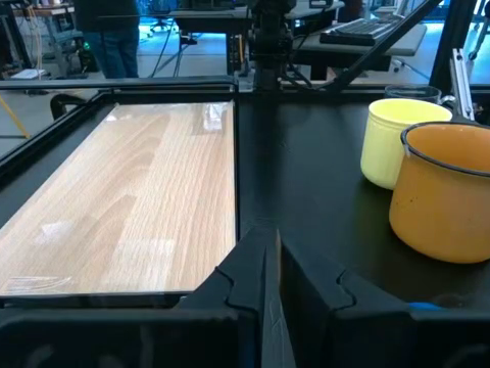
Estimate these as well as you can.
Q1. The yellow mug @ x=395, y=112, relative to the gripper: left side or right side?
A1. right

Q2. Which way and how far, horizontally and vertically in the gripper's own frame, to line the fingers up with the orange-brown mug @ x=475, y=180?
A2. right 16.8 cm, down 2.5 cm

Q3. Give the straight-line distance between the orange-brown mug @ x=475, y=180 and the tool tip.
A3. 22.1 cm

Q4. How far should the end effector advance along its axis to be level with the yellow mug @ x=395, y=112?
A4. 30.3 cm

